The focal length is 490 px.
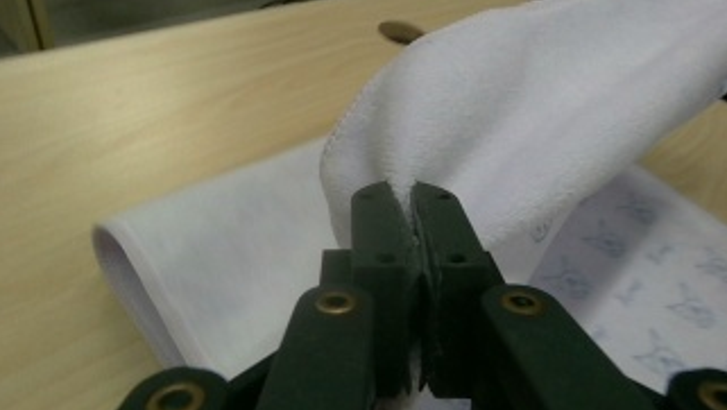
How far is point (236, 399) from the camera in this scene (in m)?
0.06

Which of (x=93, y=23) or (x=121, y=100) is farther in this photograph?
(x=93, y=23)

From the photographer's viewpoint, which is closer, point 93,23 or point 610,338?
point 610,338

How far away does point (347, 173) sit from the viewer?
130mm

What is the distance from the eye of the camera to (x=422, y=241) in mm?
92

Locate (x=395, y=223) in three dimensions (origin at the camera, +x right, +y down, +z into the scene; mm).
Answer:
(6, 3, 90)

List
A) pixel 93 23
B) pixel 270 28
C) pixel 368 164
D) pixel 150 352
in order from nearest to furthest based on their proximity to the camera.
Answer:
1. pixel 368 164
2. pixel 150 352
3. pixel 270 28
4. pixel 93 23

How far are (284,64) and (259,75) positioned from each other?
0.03 m

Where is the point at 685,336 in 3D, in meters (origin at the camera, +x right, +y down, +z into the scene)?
(0.186, 0.076, 0.287)

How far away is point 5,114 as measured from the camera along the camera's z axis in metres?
0.29

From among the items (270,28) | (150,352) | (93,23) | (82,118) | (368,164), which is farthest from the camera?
(93,23)

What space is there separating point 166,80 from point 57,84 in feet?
0.22

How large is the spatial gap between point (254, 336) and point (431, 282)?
15.1cm

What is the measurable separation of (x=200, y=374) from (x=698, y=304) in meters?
0.34

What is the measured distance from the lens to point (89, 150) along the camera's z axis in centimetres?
28.5

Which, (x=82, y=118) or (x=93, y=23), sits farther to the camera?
(x=93, y=23)

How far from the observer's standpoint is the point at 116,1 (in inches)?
62.58

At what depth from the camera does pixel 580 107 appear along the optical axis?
18.3 centimetres

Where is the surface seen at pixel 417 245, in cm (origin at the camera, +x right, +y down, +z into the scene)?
(1.0, 0.8, 9.4)

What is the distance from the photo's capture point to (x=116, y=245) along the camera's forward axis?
0.22 metres

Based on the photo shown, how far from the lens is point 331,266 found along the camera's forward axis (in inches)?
3.42

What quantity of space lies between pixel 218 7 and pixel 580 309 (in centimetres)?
175.5

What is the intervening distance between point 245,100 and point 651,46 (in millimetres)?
249
